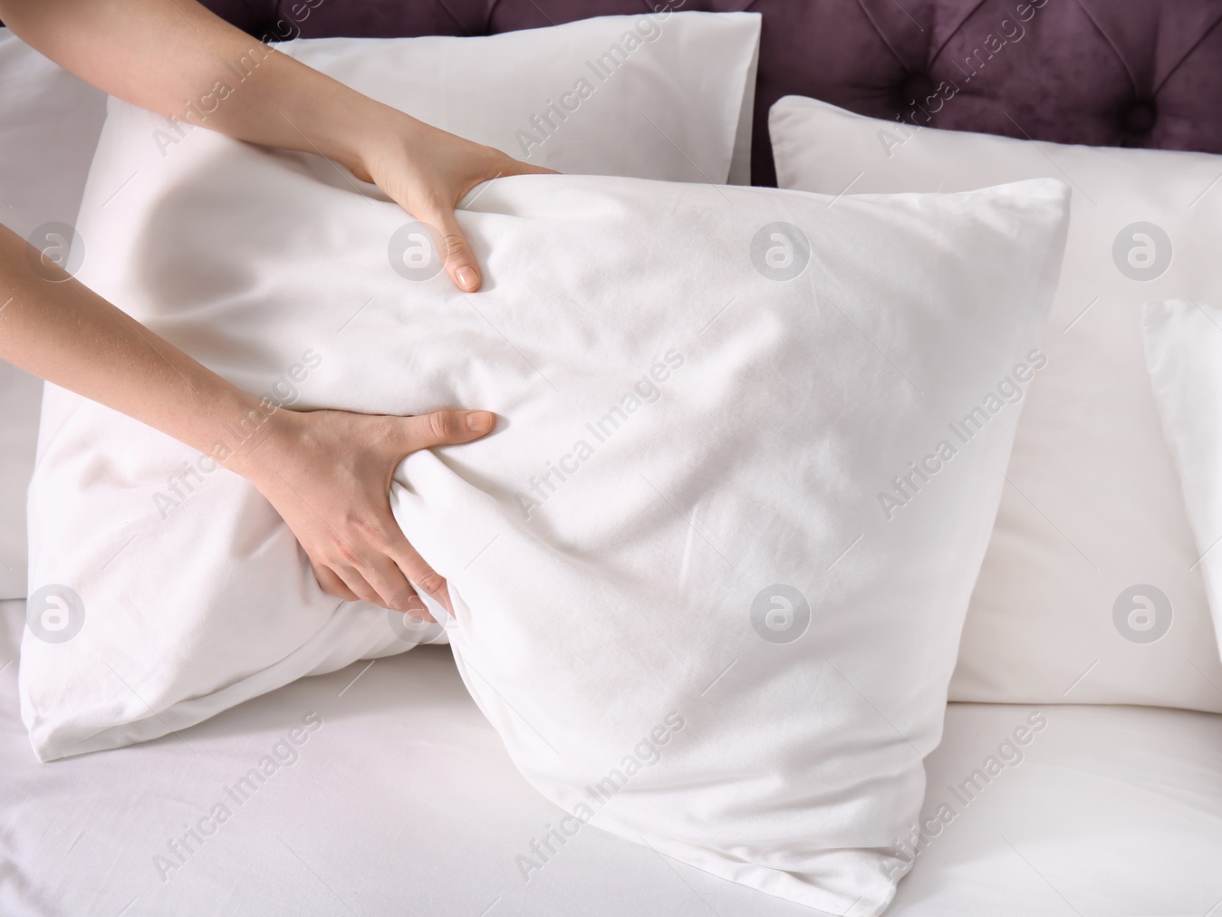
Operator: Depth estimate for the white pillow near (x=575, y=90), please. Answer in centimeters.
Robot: The camera is 94.0 centimeters from the white pillow near (x=575, y=90).
